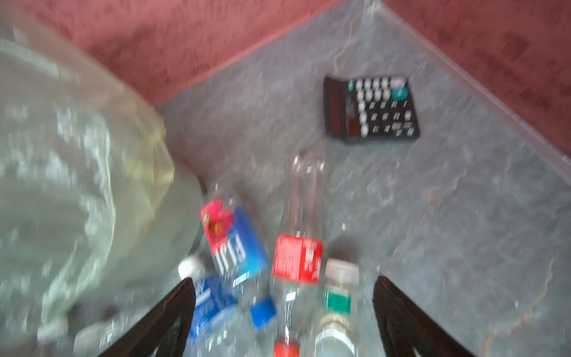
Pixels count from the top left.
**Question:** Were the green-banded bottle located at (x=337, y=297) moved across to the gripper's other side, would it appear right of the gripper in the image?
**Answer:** No

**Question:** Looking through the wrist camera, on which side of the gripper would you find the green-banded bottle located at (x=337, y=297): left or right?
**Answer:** Right

